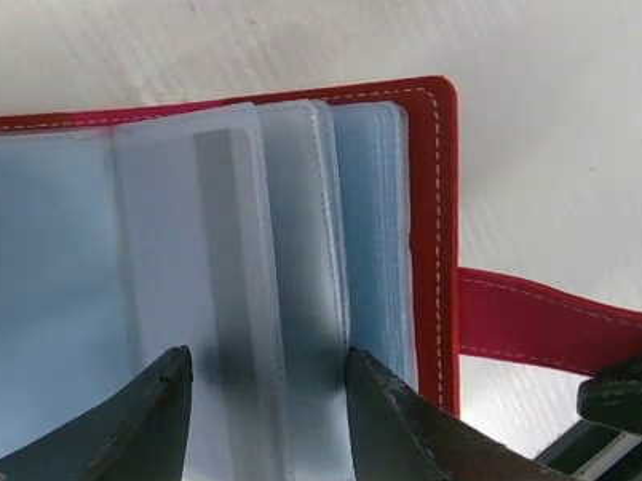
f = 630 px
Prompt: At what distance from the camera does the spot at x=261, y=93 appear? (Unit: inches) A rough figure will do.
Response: 7

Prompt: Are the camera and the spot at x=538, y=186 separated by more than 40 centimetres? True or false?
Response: False.

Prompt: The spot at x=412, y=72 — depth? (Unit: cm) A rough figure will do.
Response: 20

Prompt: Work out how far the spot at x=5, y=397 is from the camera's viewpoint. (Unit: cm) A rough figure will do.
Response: 15

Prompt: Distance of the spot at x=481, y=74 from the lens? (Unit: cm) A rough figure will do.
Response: 20

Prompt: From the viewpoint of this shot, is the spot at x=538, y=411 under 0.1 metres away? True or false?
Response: False.

